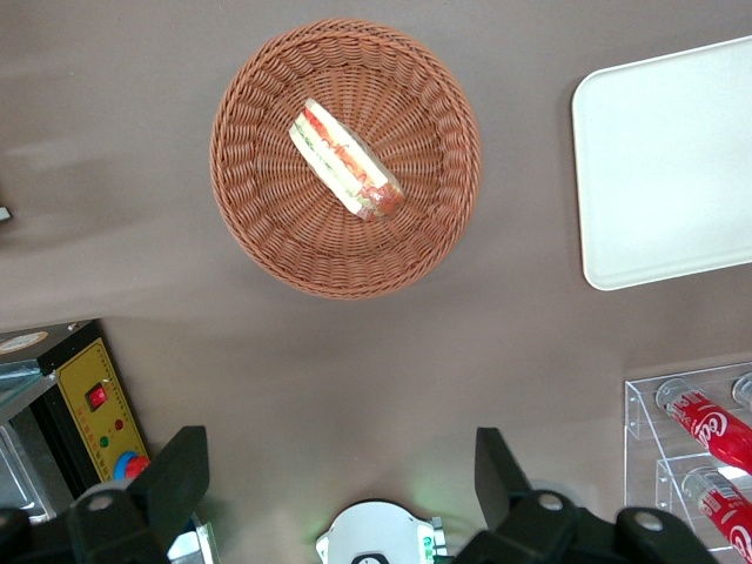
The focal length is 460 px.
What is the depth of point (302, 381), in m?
0.638
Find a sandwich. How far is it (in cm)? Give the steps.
Location: (347, 159)
Endpoints: (323, 181), (362, 145)
Size in pixels = √((362 − 323)² + (181 − 145)²) = 53 px
True size ≈ 5.3 cm
Distance from the camera = focal length × true size / size in pixels = 460 × 5.3 / 53 = 46.0 cm
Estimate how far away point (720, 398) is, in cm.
64.8
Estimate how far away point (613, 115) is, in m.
0.525
